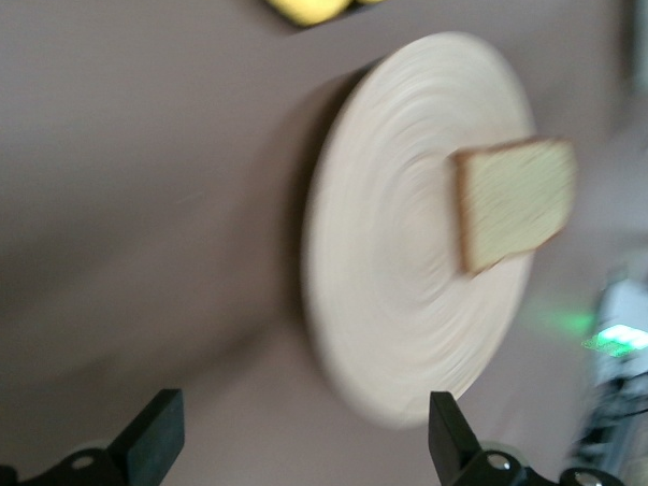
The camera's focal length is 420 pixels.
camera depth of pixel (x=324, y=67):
26.5 centimeters
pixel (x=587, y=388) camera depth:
79.5 centimeters
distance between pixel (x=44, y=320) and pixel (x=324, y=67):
20.7 centimeters
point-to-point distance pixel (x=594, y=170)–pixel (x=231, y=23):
64.8 centimeters
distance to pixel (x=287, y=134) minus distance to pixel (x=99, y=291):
5.9 centimeters
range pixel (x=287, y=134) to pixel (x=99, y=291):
13.4 centimeters
